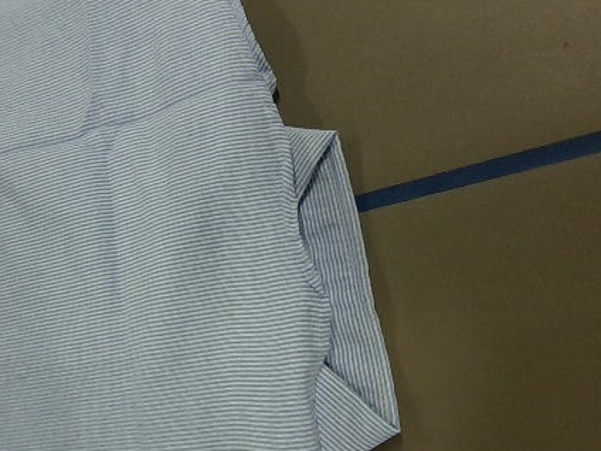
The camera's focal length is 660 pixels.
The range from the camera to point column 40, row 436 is 407mm.
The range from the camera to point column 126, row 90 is 433mm.
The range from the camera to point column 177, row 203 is 397mm.
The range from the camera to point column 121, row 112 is 433mm.
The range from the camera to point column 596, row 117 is 329mm.
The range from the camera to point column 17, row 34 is 474mm.
